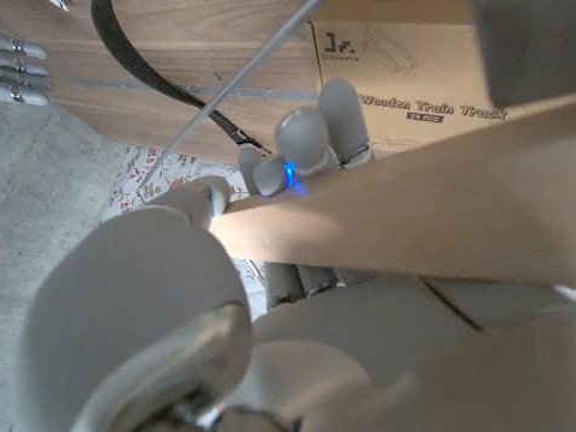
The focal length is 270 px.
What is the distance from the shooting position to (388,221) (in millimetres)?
72

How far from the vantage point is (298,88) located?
1.234 ft

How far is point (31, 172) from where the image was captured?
0.753 meters

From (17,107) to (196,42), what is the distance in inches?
25.90

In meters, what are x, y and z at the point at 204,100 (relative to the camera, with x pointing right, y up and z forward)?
(-0.149, 0.191, 0.488)

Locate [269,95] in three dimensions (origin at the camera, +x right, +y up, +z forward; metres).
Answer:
(-0.028, 0.168, 0.410)

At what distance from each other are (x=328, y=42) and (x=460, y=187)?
0.201 m

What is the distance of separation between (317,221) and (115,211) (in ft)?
3.046

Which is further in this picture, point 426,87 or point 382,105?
point 382,105

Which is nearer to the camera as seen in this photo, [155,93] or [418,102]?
[418,102]

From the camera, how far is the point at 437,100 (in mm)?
224

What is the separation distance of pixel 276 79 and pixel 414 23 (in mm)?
228

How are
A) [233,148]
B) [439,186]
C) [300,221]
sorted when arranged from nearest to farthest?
1. [439,186]
2. [300,221]
3. [233,148]

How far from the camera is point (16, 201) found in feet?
2.406

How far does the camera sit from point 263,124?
0.493m

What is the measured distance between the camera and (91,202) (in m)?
0.897

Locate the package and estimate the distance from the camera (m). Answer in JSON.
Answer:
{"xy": [397, 72], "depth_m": 0.216}

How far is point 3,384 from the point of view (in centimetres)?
78.0

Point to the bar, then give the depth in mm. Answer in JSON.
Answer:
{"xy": [457, 191], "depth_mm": 57}
